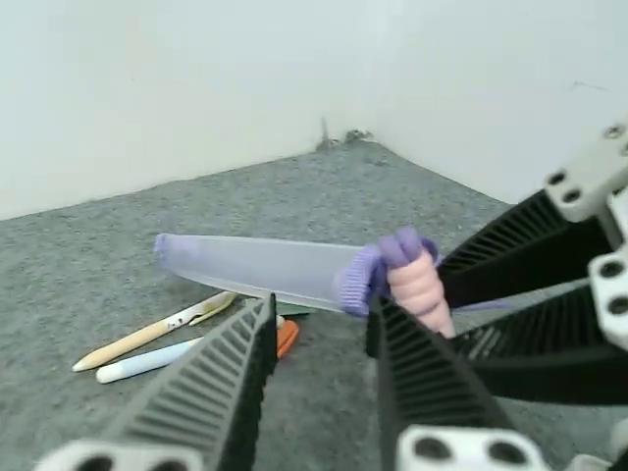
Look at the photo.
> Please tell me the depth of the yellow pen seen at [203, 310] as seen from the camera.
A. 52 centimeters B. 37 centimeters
B.
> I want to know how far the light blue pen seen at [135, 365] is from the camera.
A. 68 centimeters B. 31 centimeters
B.
